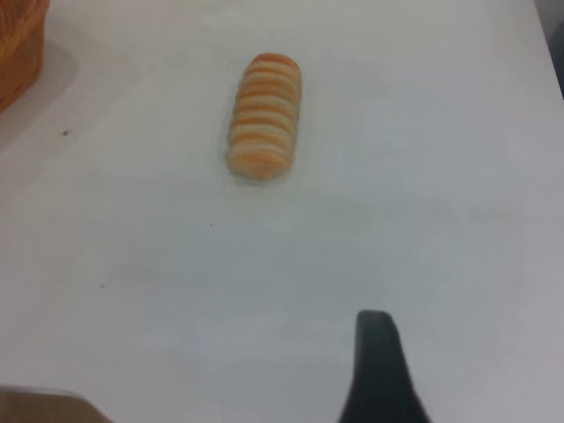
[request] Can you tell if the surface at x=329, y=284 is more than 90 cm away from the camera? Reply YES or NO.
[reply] NO
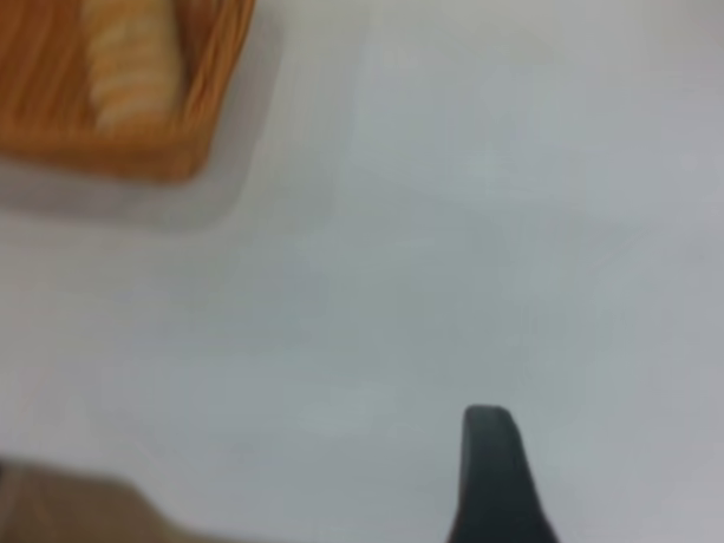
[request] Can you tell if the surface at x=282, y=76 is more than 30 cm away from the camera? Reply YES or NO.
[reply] YES
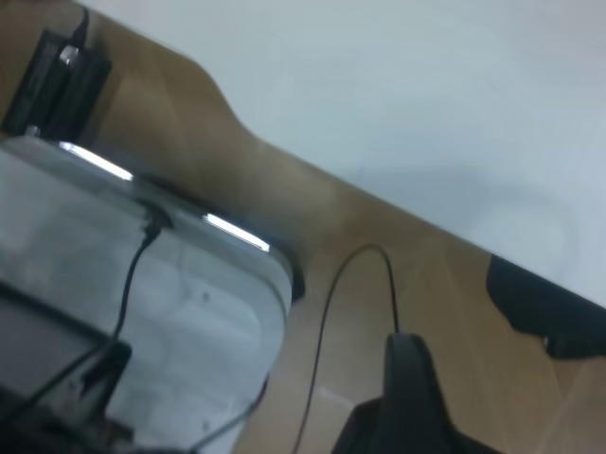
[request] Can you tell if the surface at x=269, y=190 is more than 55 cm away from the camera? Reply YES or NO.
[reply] YES
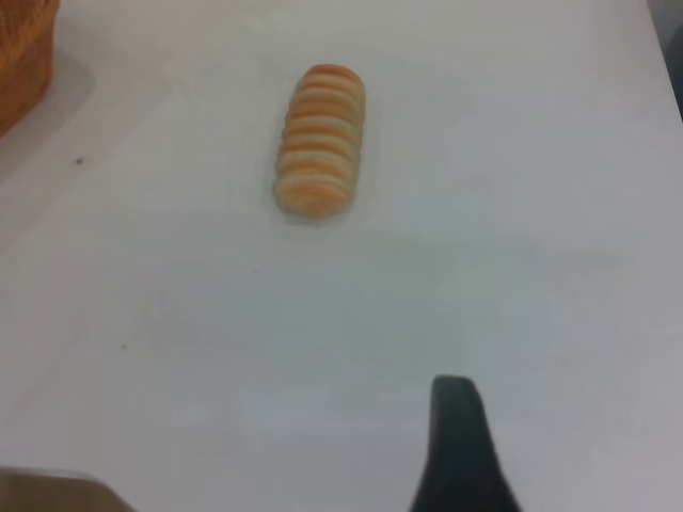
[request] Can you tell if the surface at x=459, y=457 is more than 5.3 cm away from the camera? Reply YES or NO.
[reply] YES
